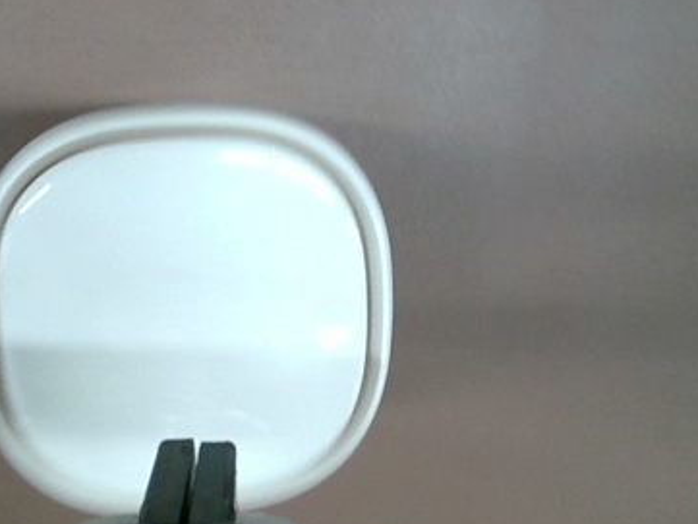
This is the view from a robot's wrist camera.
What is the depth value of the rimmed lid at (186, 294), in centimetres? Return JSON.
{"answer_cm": 22.8}
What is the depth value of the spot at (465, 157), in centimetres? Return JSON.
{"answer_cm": 37.9}
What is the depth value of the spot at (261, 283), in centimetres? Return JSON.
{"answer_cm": 23.2}
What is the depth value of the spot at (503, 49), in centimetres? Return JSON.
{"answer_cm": 36.9}
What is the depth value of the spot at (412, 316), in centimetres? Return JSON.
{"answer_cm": 39.6}
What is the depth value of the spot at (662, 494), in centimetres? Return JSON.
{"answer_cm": 45.7}
